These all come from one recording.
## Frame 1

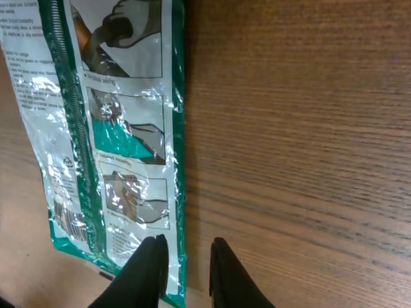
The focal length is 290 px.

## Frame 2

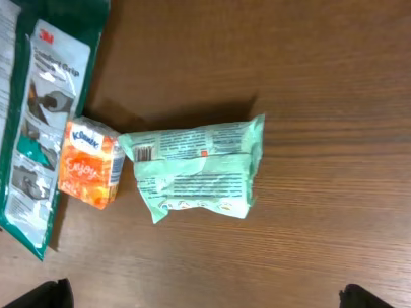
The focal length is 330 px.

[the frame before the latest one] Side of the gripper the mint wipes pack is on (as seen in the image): left
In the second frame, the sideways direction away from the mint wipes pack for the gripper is right.
